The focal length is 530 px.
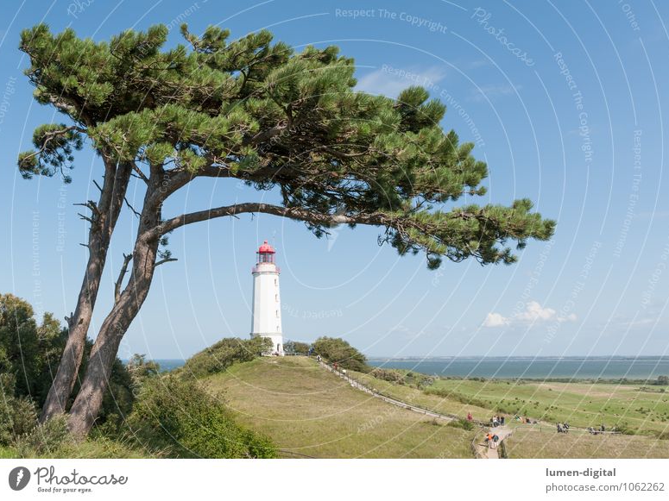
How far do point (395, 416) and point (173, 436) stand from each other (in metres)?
13.2

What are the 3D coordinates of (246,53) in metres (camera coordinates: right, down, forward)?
(-1.97, -4.42, 11.85)

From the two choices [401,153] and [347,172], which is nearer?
[401,153]

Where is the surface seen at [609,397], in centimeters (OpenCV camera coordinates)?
(1853, 987, 3542)

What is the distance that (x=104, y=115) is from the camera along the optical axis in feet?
38.0

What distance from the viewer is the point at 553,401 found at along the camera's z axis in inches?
1532

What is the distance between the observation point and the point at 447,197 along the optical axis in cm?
1127

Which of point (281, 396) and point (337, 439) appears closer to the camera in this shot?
point (337, 439)

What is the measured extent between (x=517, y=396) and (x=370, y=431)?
23463 mm

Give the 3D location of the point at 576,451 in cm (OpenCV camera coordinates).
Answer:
(885, 737, 1929)

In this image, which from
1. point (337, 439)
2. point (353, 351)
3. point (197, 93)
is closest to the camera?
point (197, 93)

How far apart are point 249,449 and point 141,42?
12070 mm

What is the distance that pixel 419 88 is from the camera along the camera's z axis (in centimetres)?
1045

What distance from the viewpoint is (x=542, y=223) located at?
1041cm

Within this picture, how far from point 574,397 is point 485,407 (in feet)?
53.8

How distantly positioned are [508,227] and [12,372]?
11.3 meters

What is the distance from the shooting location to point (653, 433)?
74.9ft

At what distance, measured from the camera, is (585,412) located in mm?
34369

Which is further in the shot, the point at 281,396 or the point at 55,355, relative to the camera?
the point at 281,396

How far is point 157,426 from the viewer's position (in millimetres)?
15146

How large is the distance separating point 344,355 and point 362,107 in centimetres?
3006

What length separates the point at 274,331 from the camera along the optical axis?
3911 cm

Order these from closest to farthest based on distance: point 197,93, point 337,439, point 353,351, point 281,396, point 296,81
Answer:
1. point 296,81
2. point 197,93
3. point 337,439
4. point 281,396
5. point 353,351
